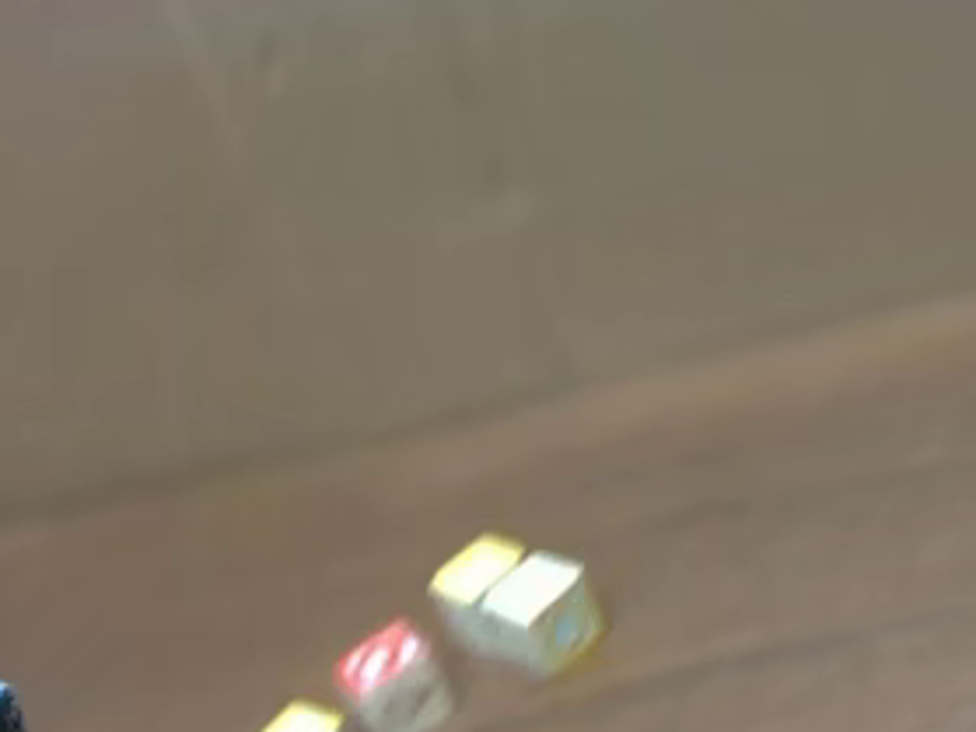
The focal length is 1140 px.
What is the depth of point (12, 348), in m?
0.73
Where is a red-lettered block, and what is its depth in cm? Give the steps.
Location: (393, 684)
Endpoints: (366, 643), (425, 731)
Span in the image = √((425 − 366)² + (731 − 643)²) = 106 px
True span ≈ 3.9 cm
Depth = focal length × true span ÷ span in the image = 1140 × 3.9 ÷ 106 = 41.9 cm
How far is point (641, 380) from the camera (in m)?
0.64
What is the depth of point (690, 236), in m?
0.61
